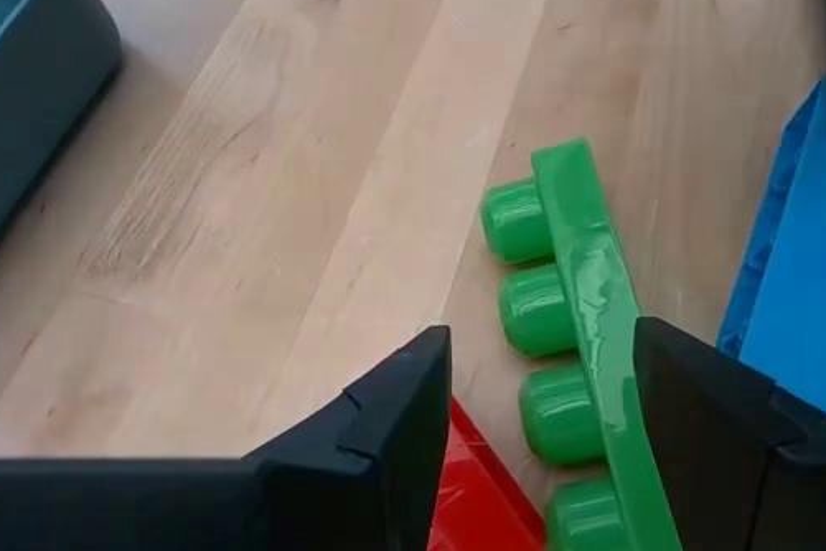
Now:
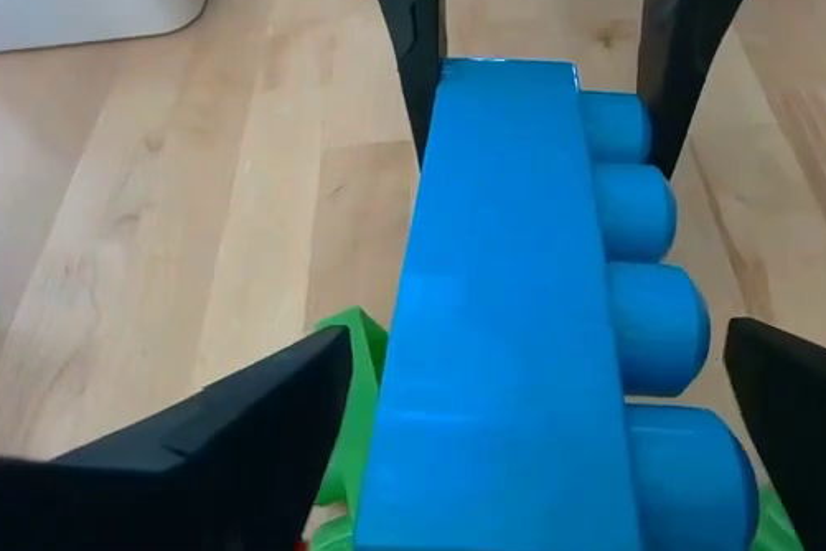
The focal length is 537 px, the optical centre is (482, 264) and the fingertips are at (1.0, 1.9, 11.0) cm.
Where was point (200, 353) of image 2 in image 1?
[378, 154]
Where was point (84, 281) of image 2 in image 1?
[274, 49]
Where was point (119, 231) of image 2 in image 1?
[318, 9]
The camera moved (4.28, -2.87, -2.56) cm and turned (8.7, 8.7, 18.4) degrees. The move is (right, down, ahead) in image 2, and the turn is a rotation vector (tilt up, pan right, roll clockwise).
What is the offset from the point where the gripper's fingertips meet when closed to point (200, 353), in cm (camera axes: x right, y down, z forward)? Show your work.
Match in image 1: (378, 154)
Lens distortion: small
With the camera's turn undone = (378, 154) rotated by (-8.7, -8.7, -18.4) degrees = (276, 285)
Parallax in x = 276 − 200 = 76 px
Pixels from centre = 276 − 482 = -206 px
Depth = (focal length × move right − pixels from centre × move ahead) / parallax = (537 × 4.28 − (-206) × (-2.56)) / 76 = (2298.36 − 527.36) / 76 = 1771 / 76 = 23.3 cm
Right of the camera ≈ -12.4 cm
Down from the camera ≈ 3.9 cm
Offset = (right, down, depth) − fingertips = (-12.4, 3.9, 23.3) − (1.0, 1.9, 11.0) = (-13.4, 2.0, 12.3) cm
Between the fingers? no
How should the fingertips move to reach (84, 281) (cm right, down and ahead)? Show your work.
Match in image 1: (274, 49)
Lens distortion: small
With the camera's turn undone = (274, 49) rotated by (-8.7, -8.7, -18.4) degrees = (137, 216)
Parallax in y = 216 − 281 = -65 px
Pixels from centre = 216 − 264 = -48 px
Depth = (focal length × move down − pixels from centre × move ahead) / parallax = (537 × (-2.87) − (-48) × (-2.56)) / (-65) = (-1541.19 − 122.88) / (-65) = -1664.07 / (-65) = 25.6 cm
Right of the camera ≈ -19.3 cm
Down from the camera ≈ 0.8 cm
Offset = (right, down, depth) − fingertips = (-19.3, 0.8, 25.6) − (1.0, 1.9, 11.0) = (-20.3, -1.1, 14.6) cm
Between the fingers? no
